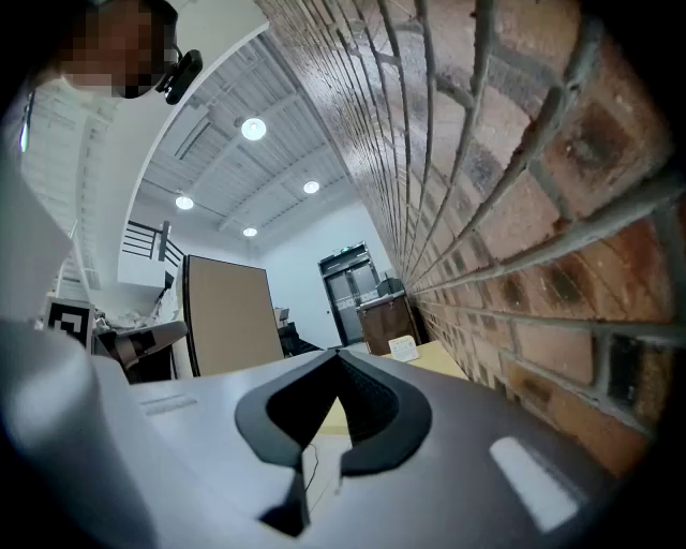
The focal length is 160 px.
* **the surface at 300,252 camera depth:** 5.91m
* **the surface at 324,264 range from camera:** 5.69m
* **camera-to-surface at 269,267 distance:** 6.25m
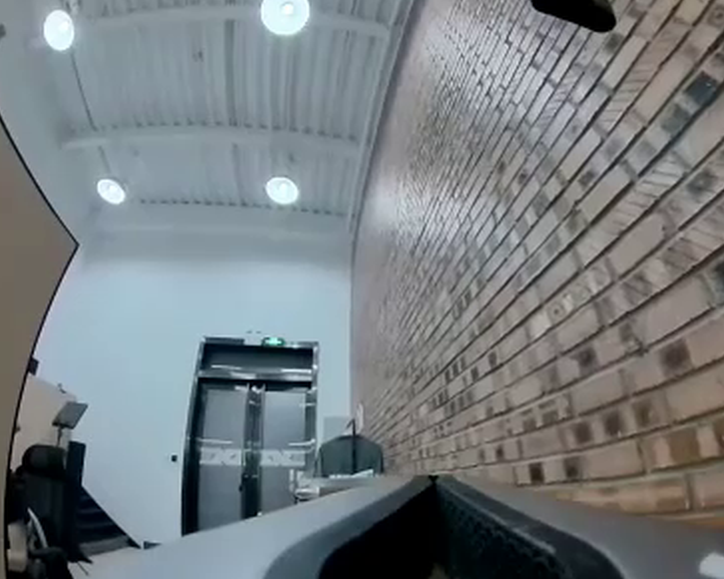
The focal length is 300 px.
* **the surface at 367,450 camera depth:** 1.93m
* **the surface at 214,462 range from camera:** 3.71m
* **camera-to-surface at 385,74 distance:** 3.52m
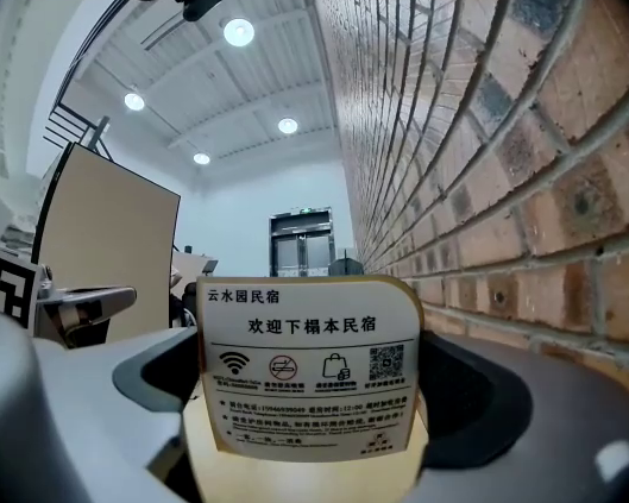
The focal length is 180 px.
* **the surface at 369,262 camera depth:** 1.47m
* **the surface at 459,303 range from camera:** 0.22m
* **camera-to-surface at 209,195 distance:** 5.47m
